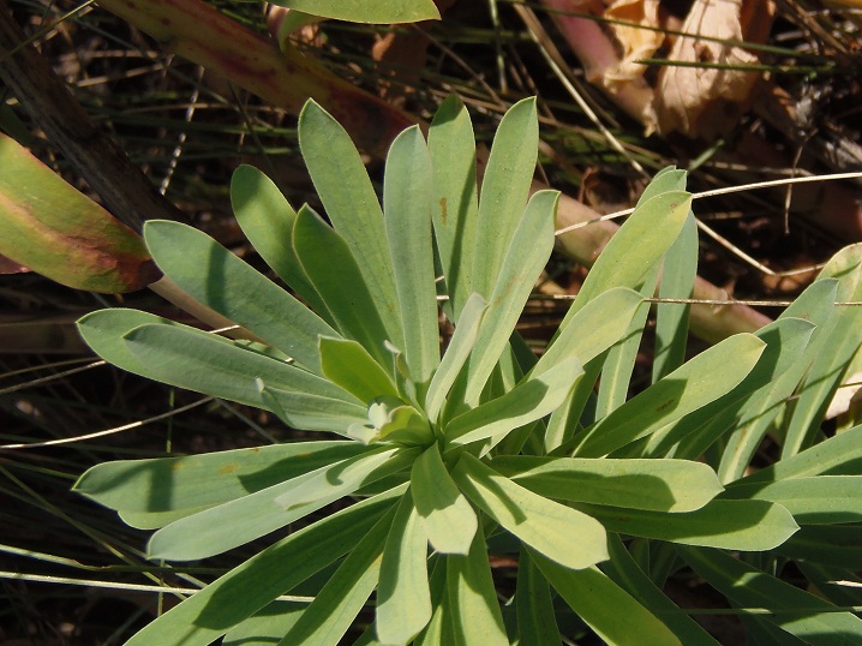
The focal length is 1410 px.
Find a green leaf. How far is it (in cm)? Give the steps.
Position in the image: (202, 479)
Edges: (77, 491), (360, 450)
Span in pixels = sqrt((360 - 77)^2 + (491 - 450)^2) = 286 px
Real span: about 4.7 cm
Depth = focal length * real span / span in pixels = 1410 * 4.7 / 286 = 23.2 cm
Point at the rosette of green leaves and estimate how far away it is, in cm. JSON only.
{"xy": [431, 455], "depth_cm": 23.1}
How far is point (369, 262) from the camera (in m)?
0.24
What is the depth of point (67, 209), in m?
0.26
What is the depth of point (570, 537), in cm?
21.2
